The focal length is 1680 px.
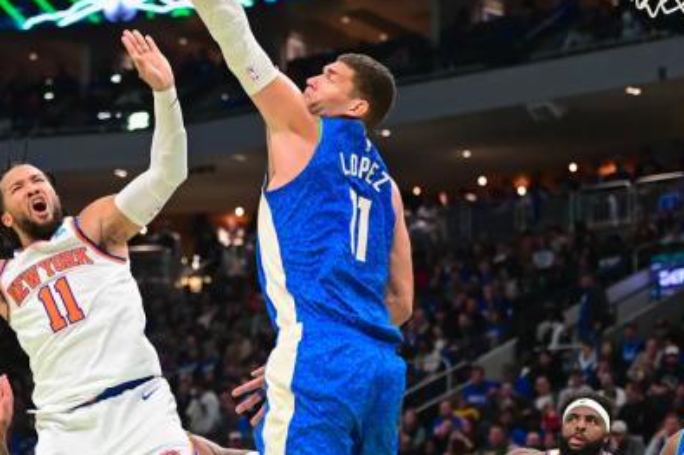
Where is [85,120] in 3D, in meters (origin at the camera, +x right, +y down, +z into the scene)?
(-5.05, -2.12, 33.02)

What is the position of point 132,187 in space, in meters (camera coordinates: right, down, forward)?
(-0.91, -0.17, 7.32)

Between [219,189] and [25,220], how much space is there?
94.6ft

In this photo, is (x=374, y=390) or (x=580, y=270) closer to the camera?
(x=374, y=390)

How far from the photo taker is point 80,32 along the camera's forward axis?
3796 centimetres

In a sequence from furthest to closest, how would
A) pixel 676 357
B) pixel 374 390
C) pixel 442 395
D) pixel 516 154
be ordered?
1. pixel 516 154
2. pixel 442 395
3. pixel 676 357
4. pixel 374 390

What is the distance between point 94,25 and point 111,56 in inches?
69.2

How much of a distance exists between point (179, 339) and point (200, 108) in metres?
5.01

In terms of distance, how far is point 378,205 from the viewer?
5973 millimetres

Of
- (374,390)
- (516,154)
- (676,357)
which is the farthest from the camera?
(516,154)

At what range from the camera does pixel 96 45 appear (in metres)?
38.5

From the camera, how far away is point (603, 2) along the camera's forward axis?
28.5 metres

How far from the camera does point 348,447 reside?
18.2ft

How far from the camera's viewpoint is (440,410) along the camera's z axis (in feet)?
68.6

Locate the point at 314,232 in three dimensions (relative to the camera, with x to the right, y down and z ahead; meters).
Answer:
(-0.09, 0.02, 5.74)

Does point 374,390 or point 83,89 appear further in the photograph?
point 83,89

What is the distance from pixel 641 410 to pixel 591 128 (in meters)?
14.2

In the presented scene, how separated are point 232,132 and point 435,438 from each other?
13.0 m

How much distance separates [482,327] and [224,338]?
17.2 ft

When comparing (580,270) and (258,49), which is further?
(580,270)

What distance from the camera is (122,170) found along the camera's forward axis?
108 feet

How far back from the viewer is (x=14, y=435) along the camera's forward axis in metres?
25.9

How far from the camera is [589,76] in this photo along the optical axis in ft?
89.9
